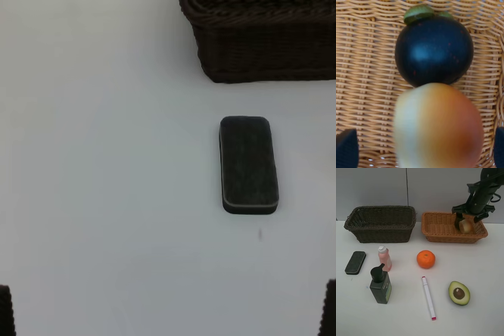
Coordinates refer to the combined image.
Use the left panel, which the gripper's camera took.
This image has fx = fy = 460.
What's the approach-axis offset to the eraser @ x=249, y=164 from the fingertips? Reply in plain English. The remaining forward travel before the fingers are even with the eraser @ x=249, y=164 is 30.9cm.
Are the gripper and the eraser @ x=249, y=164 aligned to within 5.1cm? No.
